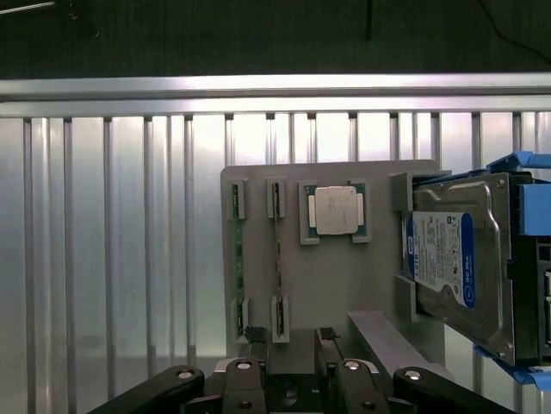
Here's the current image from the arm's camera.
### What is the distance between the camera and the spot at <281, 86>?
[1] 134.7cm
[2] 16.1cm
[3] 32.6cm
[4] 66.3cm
3

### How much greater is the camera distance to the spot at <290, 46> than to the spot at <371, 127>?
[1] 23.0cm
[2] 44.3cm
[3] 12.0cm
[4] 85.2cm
4

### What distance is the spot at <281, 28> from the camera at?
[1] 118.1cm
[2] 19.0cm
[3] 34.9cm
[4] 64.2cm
1

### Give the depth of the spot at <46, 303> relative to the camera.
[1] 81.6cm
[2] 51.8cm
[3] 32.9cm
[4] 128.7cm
3

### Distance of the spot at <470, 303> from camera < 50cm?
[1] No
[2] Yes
2

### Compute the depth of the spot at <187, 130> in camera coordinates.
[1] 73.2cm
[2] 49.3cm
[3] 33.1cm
3

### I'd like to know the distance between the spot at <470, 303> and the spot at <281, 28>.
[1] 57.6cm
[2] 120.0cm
2

